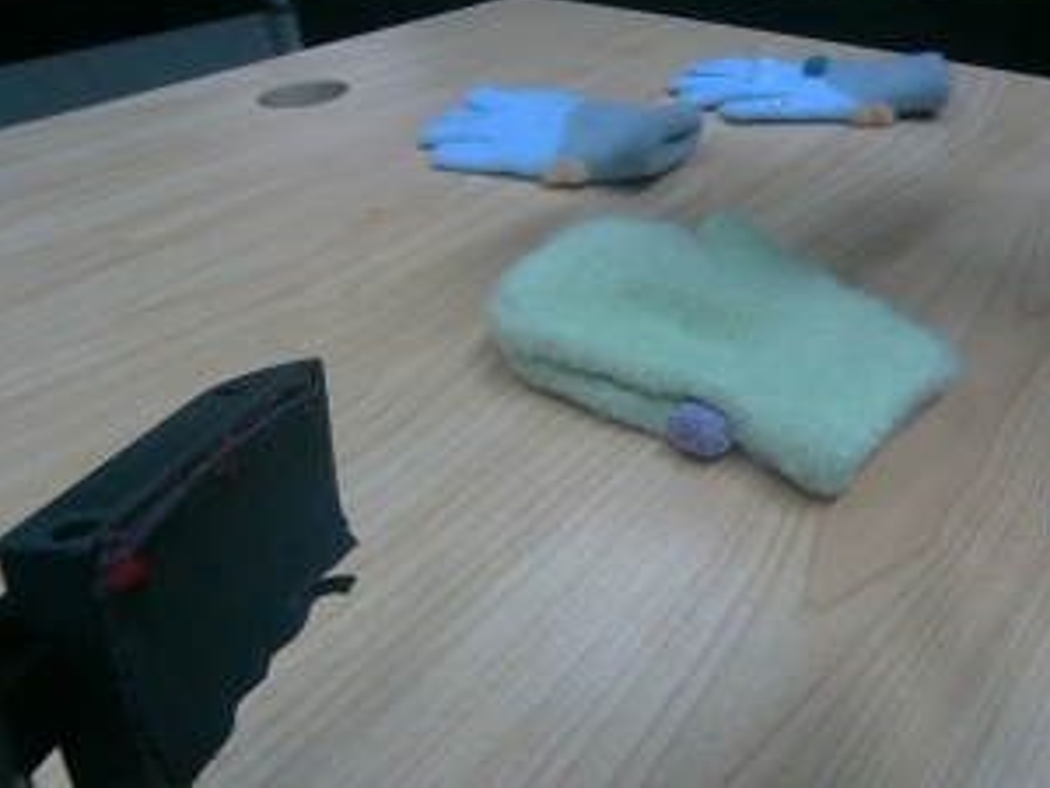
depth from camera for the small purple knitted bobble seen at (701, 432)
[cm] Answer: 17 centimeters
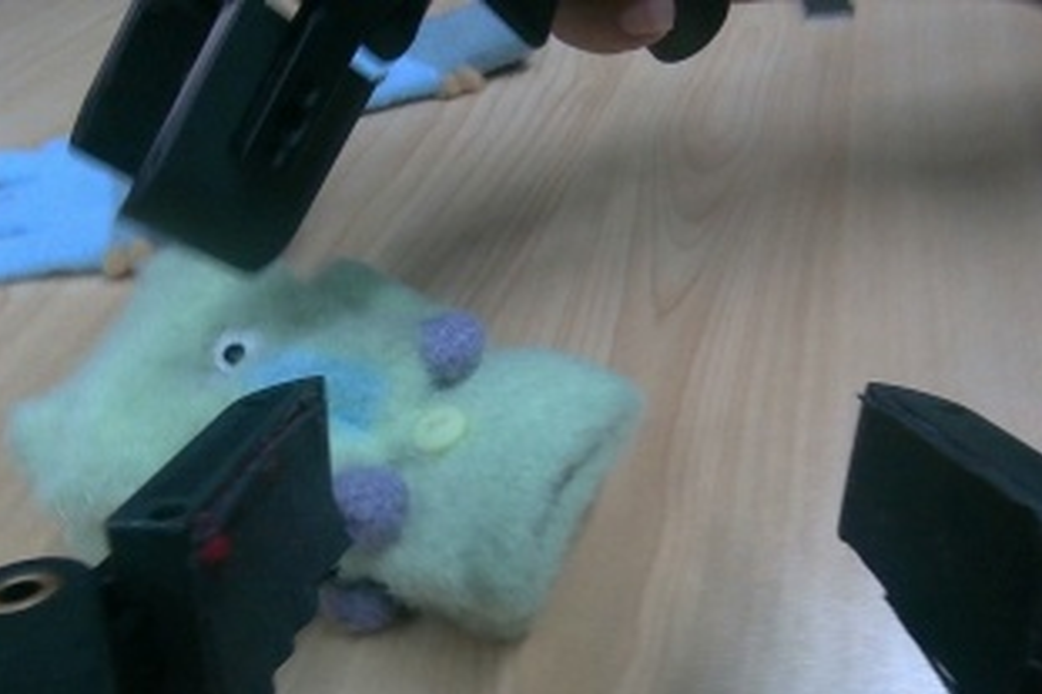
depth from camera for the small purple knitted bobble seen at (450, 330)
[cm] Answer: 15 centimeters
